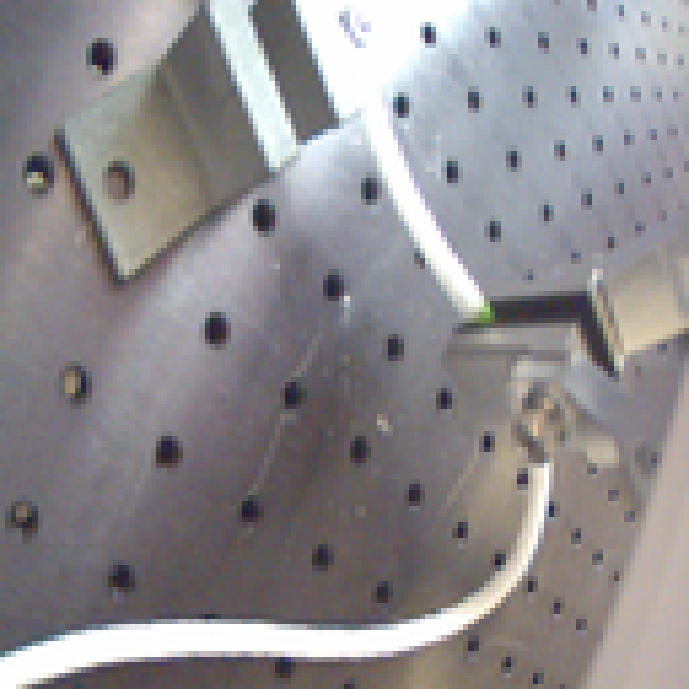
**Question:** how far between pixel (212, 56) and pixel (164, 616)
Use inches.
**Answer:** about 3.7 inches

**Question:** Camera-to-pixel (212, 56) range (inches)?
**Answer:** about 4.0 inches

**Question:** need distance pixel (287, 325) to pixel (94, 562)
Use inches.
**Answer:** about 2.5 inches

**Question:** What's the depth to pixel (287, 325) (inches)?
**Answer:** about 5.6 inches

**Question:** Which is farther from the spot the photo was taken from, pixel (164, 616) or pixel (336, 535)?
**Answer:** pixel (336, 535)

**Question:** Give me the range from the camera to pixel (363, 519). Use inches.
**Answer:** about 6.2 inches

